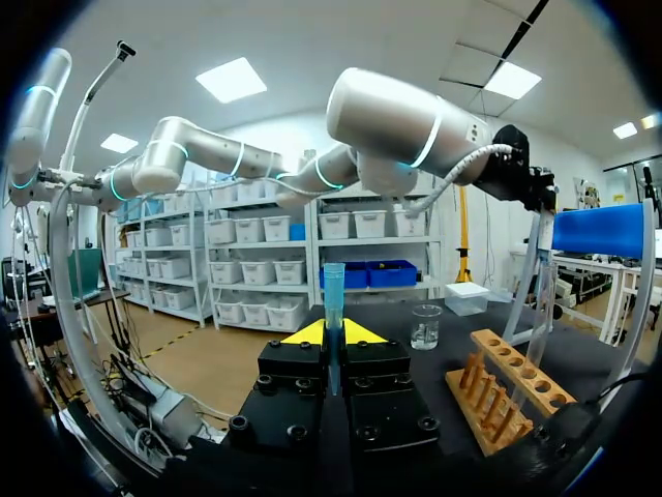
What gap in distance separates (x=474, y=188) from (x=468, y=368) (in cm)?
261.4

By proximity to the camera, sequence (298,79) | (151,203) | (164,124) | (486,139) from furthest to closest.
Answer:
(151,203), (298,79), (164,124), (486,139)

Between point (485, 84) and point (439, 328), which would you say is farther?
point (485, 84)

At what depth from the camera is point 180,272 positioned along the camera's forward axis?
2.334m

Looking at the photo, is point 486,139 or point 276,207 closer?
point 486,139

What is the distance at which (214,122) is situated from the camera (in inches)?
91.65

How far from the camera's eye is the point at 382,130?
20.4 centimetres

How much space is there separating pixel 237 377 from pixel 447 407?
1572 millimetres

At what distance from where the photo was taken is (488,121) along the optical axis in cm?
213.0

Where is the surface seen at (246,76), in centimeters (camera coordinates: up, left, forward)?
(162.2, 86.7, 154.8)

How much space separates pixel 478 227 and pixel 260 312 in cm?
260.0

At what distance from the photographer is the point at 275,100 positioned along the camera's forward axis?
2125mm

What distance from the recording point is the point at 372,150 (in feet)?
0.775

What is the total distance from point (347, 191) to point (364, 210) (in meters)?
0.459

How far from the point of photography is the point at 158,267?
2187 mm

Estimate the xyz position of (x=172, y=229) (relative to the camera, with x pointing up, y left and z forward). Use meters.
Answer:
(0.151, 1.948, 2.077)

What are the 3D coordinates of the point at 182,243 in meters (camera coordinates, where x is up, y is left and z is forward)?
(-0.021, 1.764, 2.078)

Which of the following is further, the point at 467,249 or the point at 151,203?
the point at 151,203

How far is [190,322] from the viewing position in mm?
2148

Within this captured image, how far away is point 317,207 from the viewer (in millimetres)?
2037

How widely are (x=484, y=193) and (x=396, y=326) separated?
2502 mm

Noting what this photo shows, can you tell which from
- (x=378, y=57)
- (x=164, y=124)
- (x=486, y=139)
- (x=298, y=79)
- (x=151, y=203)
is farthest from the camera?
(x=151, y=203)

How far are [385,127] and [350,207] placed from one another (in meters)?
2.123
